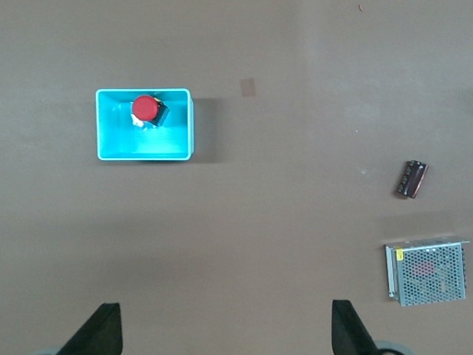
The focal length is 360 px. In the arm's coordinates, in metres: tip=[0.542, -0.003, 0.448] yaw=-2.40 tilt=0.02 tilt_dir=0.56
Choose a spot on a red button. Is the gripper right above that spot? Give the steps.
Red button: at (144, 108)
Going straight down, the gripper lands at: (252, 188)
Offset right in the picture ≈ -0.155 m
Offset up in the picture ≈ 0.134 m
Picture right, in the arm's axes = (cos(yaw), sin(yaw)) = (cos(-2.40), sin(-2.40)) = (-0.737, -0.675)
Picture up, in the arm's axes = (-sin(yaw), cos(yaw)) = (0.675, -0.737)
Move = offset right · picture right + offset up · picture up = -0.155 · (-0.737, -0.675) + 0.134 · (0.675, -0.737) = (0.205, 0.006) m
Goal = tip + move = (0.542, -0.003) + (0.205, 0.006) = (0.747, 0.003) m
Length of the move = √(0.205² + 0.006²) = 0.205 m
Lined up (within 0.02 m)? 0.205 ≥ 0.02, so no
